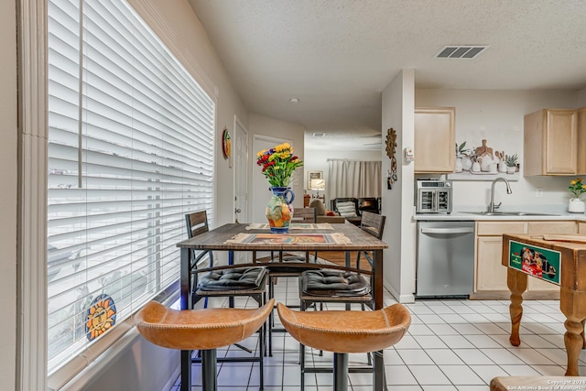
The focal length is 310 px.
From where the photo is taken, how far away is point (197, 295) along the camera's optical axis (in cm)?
159

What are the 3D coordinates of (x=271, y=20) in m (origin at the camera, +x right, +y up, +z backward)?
(-0.16, 1.27, -2.26)

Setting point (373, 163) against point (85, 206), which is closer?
point (85, 206)

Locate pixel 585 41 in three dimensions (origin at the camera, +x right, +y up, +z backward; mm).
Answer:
(2396, 1260, -2562)

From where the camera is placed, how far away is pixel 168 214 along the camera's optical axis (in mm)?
1841

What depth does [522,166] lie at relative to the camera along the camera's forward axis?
3756 mm

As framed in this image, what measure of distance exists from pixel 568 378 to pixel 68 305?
137 cm

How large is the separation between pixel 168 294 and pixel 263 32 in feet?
6.57

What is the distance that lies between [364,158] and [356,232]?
7643mm

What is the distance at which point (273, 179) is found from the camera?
1.82 meters

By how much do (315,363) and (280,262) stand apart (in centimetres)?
81

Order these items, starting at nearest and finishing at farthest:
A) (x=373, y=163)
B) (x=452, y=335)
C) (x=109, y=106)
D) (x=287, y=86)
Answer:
(x=109, y=106) → (x=452, y=335) → (x=287, y=86) → (x=373, y=163)

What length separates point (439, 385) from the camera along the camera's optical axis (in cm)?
181

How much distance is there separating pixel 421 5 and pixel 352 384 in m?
2.41

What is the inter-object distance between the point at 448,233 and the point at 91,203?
3.12 m

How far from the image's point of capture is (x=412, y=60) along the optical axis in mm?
2949

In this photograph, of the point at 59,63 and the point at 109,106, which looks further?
the point at 109,106

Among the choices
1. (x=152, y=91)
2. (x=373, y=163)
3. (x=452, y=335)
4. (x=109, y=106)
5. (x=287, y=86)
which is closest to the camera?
(x=109, y=106)

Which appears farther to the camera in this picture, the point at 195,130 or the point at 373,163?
the point at 373,163

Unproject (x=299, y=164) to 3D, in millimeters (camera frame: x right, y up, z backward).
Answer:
(39, 179, -1799)

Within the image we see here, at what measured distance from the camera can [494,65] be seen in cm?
303

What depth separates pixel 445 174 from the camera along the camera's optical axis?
366 centimetres

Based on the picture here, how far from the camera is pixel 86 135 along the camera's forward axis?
3.50ft
